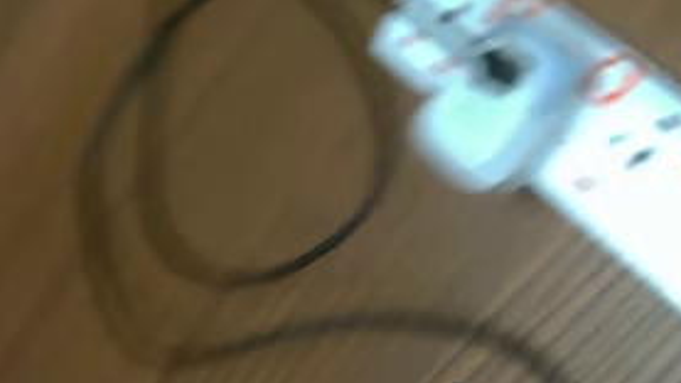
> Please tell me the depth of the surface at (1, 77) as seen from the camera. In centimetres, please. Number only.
56.2
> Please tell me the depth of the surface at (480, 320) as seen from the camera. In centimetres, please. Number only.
36.3
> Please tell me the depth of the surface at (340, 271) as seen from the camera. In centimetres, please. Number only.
40.5
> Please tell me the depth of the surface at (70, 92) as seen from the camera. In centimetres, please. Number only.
52.3
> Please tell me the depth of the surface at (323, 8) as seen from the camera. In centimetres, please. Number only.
42.6
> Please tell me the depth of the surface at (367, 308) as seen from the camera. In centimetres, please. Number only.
39.5
